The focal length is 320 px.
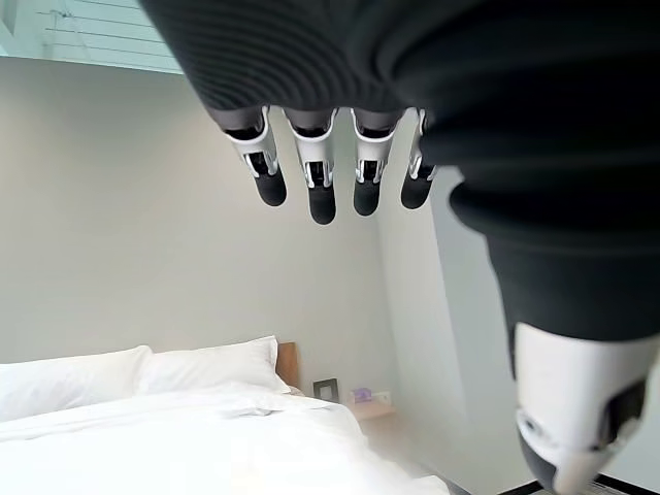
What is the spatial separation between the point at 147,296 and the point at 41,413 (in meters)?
0.532

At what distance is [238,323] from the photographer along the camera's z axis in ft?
4.812

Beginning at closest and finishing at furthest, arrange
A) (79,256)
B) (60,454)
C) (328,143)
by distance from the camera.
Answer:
(328,143)
(60,454)
(79,256)

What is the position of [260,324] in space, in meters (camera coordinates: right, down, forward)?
(-0.354, 0.269, 1.487)

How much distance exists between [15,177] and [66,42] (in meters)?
0.659

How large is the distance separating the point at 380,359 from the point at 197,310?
88.1cm

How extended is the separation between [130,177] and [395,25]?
174.5 cm

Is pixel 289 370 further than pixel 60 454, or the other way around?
pixel 289 370

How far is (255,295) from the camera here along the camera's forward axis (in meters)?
1.507

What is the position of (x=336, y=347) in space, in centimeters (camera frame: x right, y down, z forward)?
(-0.2, 38.8, 154.4)

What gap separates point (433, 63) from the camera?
0.185 ft

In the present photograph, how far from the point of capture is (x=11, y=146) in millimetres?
1375

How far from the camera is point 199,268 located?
4.833 feet

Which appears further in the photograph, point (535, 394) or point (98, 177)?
point (98, 177)

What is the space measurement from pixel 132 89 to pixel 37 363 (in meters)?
1.270

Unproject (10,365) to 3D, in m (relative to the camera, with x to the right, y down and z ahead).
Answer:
(-1.233, 0.377, 1.210)

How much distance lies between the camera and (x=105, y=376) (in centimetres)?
126.9

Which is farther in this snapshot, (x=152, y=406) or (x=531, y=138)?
(x=152, y=406)

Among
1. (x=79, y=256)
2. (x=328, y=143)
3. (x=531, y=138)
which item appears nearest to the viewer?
(x=531, y=138)

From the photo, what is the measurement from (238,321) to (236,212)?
51.7 cm

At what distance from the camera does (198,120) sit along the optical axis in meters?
1.593

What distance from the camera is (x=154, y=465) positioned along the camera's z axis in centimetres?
65.8

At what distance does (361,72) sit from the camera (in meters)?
0.068
